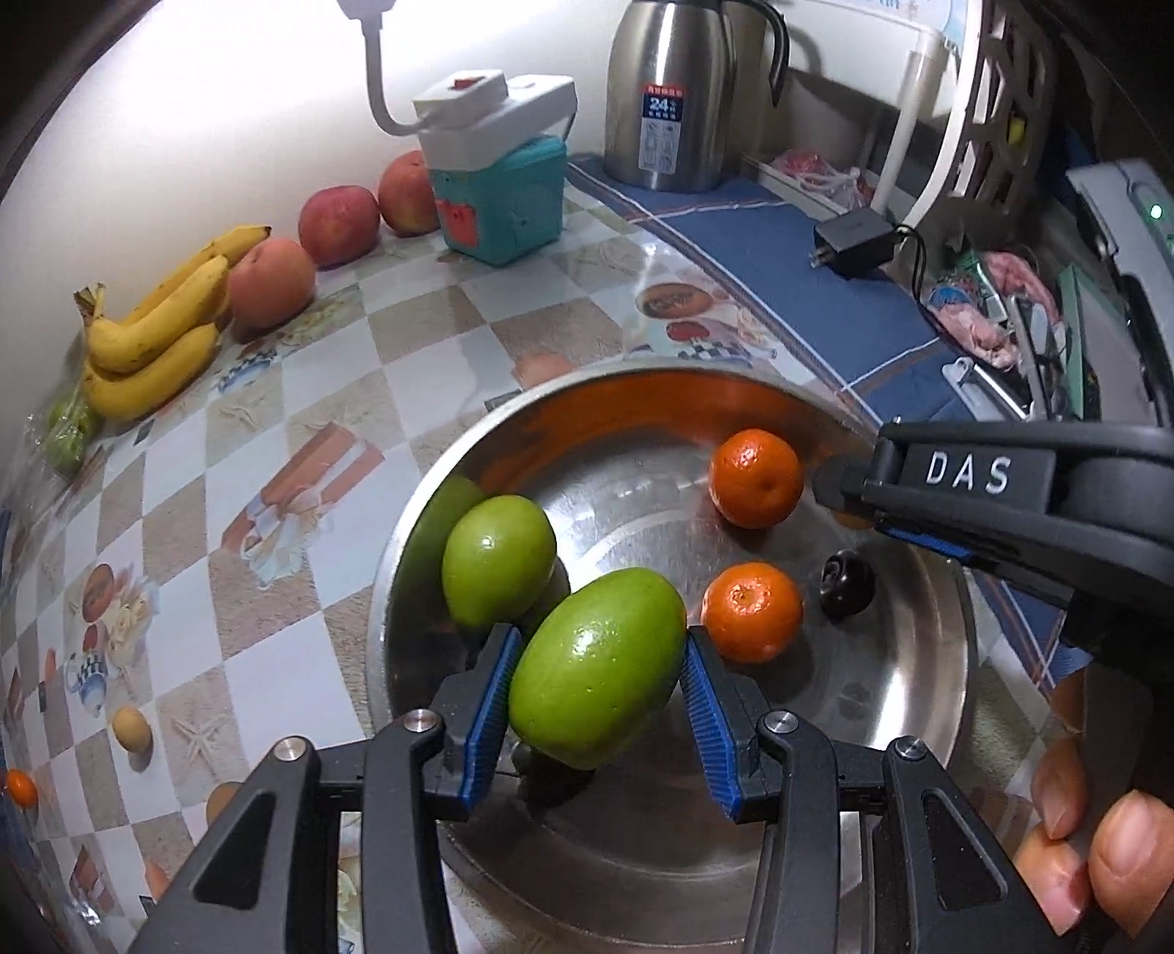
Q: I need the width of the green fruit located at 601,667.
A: 3.5 cm
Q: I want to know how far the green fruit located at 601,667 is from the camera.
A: 9.5 cm
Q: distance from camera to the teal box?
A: 24.0 cm
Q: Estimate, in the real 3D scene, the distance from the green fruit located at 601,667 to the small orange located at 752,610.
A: 7.1 cm
